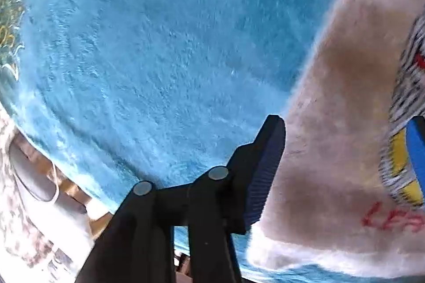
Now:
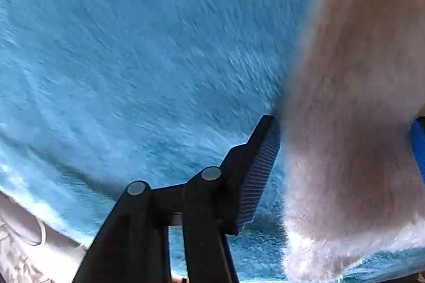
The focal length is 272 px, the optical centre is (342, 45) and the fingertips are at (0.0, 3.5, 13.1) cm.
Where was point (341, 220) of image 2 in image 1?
[278, 229]
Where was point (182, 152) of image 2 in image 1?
[204, 169]
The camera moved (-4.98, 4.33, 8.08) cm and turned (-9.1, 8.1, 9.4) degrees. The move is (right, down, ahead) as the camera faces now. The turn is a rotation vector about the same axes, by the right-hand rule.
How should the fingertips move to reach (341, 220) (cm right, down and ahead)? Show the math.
Match in image 1: (278, 229)
Lens distortion: too large to triangulate
Depth ~ 14.2 cm
Right of the camera ~ -0.1 cm
Down from the camera ~ 10.7 cm
From the fingertips = (right, down, depth) - fingertips = (-0.1, 10.7, 14.2) - (0.0, 3.5, 13.1) = (-0.1, 7.2, 1.1) cm
Between the fingers? no
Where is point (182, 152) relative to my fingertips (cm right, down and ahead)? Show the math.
Match in image 1: (204, 169)
Lens distortion: too large to triangulate
Depth ~ 11.9 cm
Right of the camera ~ -8.6 cm
Down from the camera ~ 5.7 cm
From the fingertips = (right, down, depth) - fingertips = (-8.6, 5.7, 11.9) - (0.0, 3.5, 13.1) = (-8.6, 2.2, -1.2) cm
Between the fingers? no
